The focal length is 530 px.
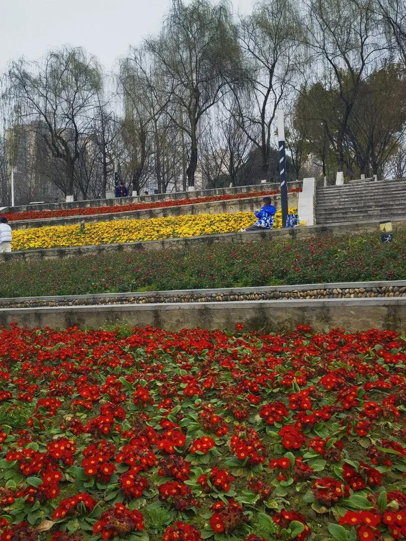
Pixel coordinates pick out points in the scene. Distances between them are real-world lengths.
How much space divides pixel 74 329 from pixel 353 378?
3.92 metres

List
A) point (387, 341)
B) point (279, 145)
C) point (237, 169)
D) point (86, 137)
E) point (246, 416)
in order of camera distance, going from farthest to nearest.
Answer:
point (237, 169) > point (86, 137) > point (279, 145) > point (387, 341) > point (246, 416)

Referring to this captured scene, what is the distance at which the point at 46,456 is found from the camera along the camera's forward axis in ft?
10.9

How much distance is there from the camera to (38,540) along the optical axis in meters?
2.71

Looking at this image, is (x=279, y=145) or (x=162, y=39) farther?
(x=162, y=39)

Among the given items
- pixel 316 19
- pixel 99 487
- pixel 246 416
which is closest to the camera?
pixel 99 487

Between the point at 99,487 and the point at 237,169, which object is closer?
the point at 99,487

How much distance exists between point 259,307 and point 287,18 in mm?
26526

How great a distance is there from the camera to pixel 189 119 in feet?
102

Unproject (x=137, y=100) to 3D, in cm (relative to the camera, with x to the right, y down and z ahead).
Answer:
(-395, -1026, 3088)

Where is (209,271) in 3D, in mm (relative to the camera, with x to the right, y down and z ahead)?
(109, 7, 9779)

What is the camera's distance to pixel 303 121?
3643 centimetres

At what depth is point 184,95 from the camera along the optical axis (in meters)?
30.2

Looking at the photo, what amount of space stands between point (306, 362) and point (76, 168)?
39145 millimetres

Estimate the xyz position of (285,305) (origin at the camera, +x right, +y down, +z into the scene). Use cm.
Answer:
(92, 39, 617)

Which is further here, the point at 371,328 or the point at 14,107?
the point at 14,107

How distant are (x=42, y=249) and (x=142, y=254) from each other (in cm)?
425

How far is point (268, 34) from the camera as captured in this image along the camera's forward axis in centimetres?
2873

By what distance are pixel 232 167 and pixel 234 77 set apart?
391 inches

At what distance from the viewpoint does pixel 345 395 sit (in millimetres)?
3918

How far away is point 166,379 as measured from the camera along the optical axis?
15.7ft

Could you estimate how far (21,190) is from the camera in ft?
188

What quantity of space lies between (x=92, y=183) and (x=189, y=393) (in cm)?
4321
